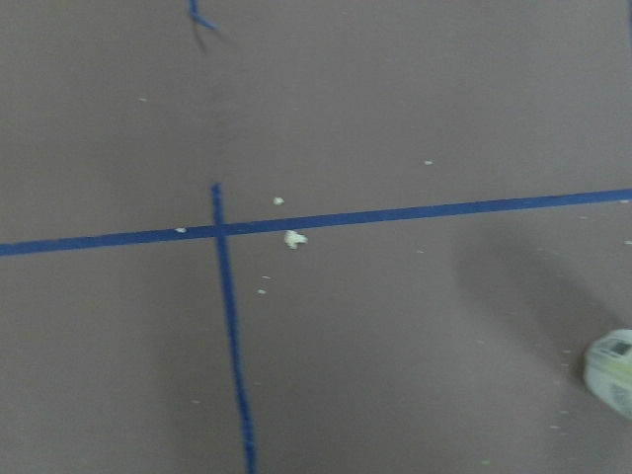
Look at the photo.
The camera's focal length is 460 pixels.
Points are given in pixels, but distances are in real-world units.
From the spot at (161, 349) to the spot at (115, 109) it is 8.0 inches.
The spot at (590, 246) has a depth from the camera of 16.8 inches.
From the viewpoint of this photo, the spot at (616, 78) is 16.7 inches away.
